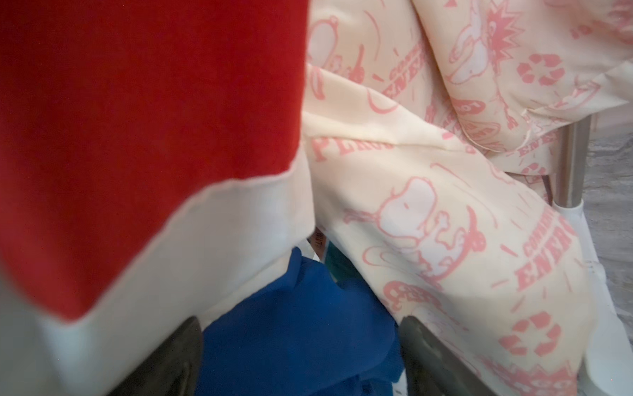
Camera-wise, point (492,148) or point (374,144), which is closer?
point (374,144)
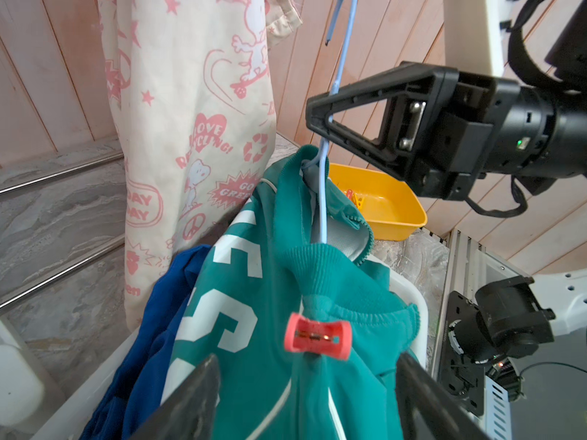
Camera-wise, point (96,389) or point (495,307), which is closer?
point (96,389)
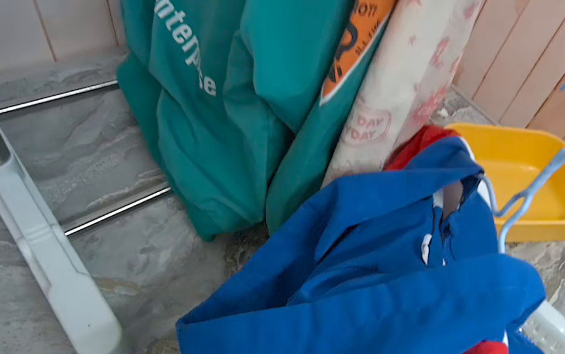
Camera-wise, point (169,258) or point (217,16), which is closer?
point (217,16)
